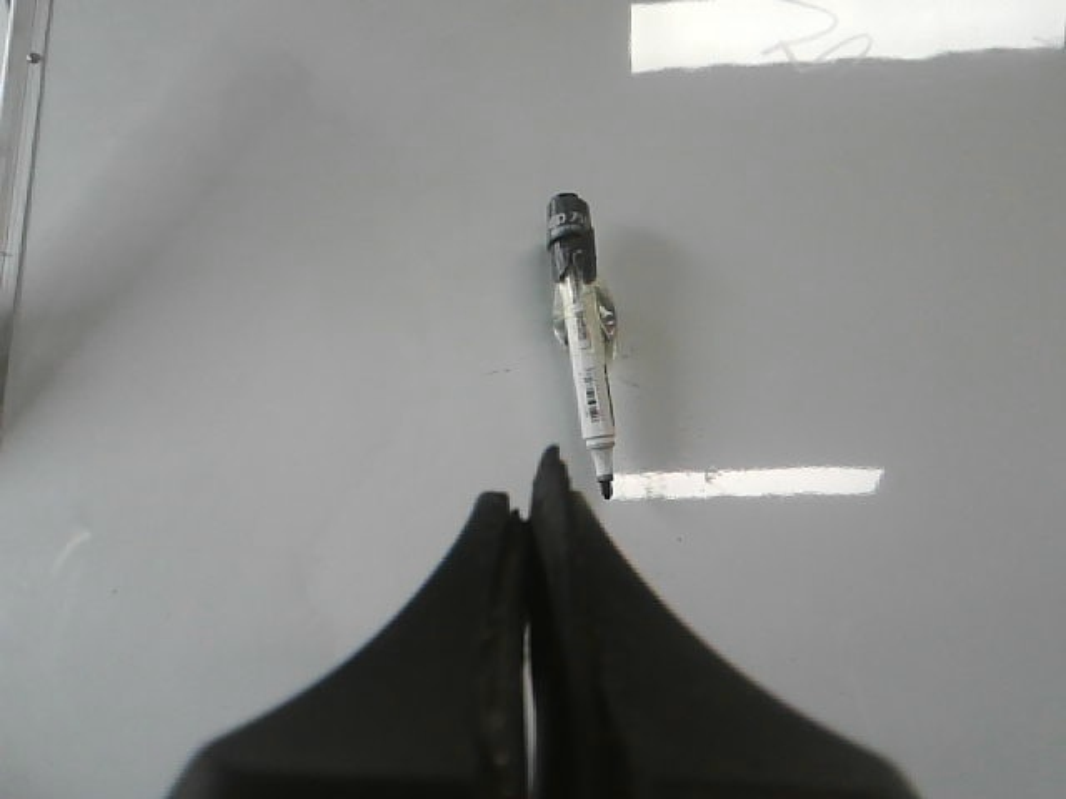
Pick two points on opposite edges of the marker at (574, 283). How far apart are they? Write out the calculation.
Actual size ≈ 10.9 cm
Opposite edges: (553, 198), (614, 435)
Size in pixels = √((614 − 553)² + (435 − 198)²) = 245 px
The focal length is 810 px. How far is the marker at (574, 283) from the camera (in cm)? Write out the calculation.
Depth = focal length × actual size ÷ size in pixels = 810 × 10.9 ÷ 245 = 36.0 cm
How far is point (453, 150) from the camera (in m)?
0.403
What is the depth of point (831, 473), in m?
0.358
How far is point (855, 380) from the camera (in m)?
0.367
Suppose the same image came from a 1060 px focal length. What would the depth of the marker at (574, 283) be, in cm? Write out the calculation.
Depth = focal length × actual size ÷ size in pixels = 1060 × 10.9 ÷ 245 = 47.2 cm
